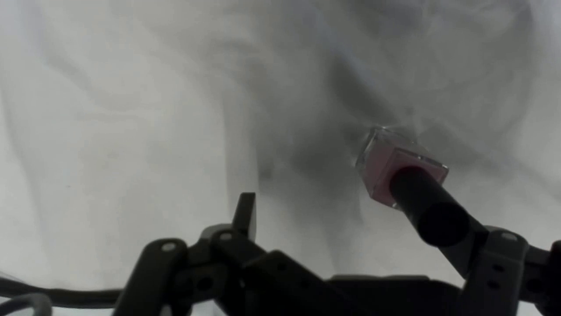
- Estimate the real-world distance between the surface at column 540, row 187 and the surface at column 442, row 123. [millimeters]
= 69
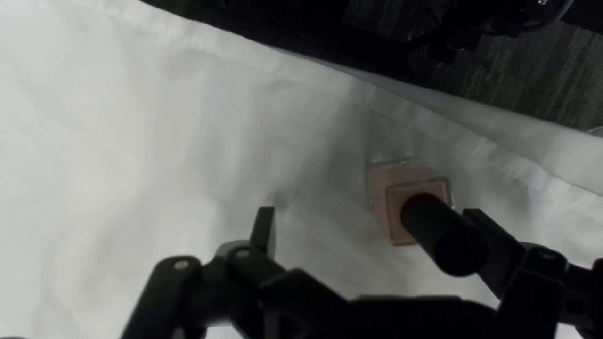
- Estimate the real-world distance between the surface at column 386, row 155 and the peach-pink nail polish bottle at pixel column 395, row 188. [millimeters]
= 39
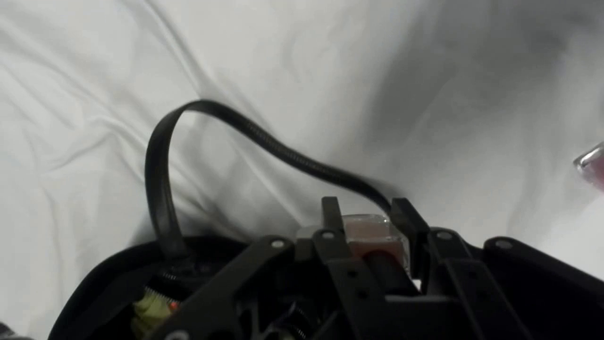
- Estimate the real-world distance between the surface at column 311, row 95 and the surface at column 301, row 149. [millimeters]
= 48
